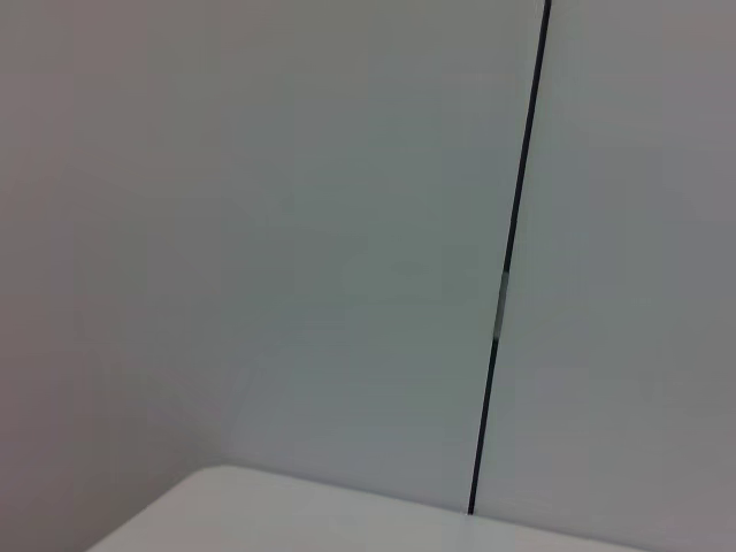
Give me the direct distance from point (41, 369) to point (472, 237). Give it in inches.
That's roughly 13 in.
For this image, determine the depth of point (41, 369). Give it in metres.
0.54 m or so.
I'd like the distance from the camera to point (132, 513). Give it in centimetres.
The camera is 53 cm from point (132, 513).
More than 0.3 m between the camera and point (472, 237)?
Yes
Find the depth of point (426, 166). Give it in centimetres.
47 cm or so.
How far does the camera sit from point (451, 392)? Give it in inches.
Point (451, 392) sits about 19 in away.
